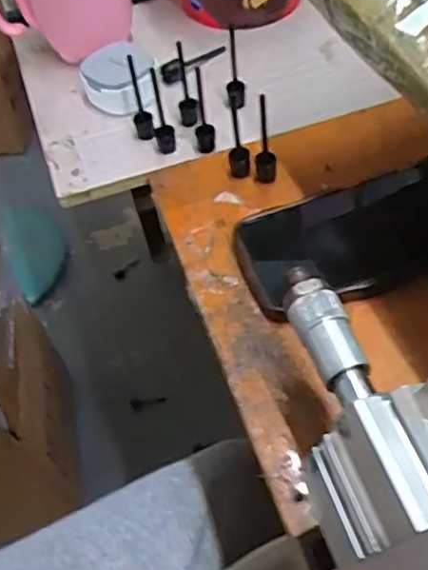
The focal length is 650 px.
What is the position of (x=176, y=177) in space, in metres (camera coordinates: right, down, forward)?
(-0.026, -0.074, 0.456)

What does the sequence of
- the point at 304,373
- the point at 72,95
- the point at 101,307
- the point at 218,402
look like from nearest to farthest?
1. the point at 304,373
2. the point at 72,95
3. the point at 218,402
4. the point at 101,307

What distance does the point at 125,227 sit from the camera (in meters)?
1.422

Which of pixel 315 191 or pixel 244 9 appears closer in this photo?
pixel 315 191

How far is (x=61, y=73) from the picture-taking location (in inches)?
20.93

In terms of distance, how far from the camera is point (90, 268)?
4.384 feet

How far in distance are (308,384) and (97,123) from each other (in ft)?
0.895

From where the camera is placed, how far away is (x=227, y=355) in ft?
1.178

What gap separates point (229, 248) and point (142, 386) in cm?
80.8

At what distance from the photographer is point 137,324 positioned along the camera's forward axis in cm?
126.2

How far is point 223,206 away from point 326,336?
181 mm

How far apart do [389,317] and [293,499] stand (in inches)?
4.77

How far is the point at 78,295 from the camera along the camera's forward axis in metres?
1.323

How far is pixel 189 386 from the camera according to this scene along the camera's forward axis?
1168mm

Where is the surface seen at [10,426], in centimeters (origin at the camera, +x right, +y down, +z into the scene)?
(-23.7, 16.6, 75.3)

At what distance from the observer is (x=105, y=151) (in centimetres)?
47.8

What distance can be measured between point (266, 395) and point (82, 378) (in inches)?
36.34

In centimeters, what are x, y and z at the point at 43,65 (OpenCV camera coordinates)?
(-14.2, -18.2, 55.4)

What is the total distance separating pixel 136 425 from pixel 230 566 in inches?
28.25

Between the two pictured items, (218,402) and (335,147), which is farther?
(218,402)

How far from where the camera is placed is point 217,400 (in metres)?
1.156

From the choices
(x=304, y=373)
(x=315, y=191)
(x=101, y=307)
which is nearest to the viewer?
(x=304, y=373)
